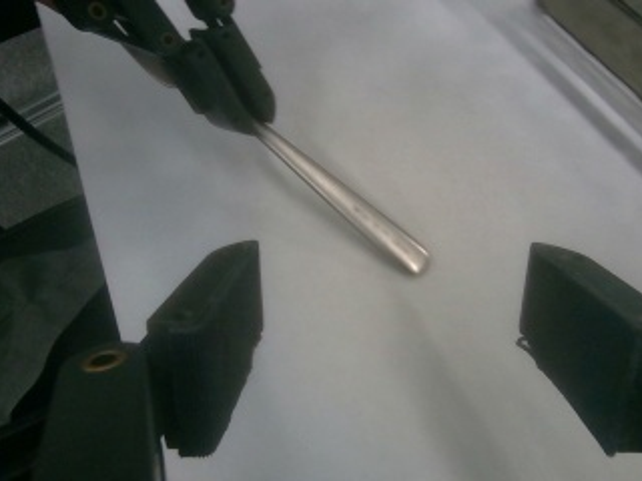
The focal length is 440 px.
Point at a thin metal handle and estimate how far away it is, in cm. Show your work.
Pixel: (358, 211)
Endpoints: (257, 135), (425, 265)
Apparent span = sqrt((425 - 257)^2 + (265 - 135)^2) = 212 px
Physical span ≈ 9.3 cm
Distance = focal length * physical span / apparent span = 440 * 9.3 / 212 = 19.3 cm
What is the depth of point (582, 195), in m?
0.183
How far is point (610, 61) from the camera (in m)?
0.197
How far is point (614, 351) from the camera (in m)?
0.071
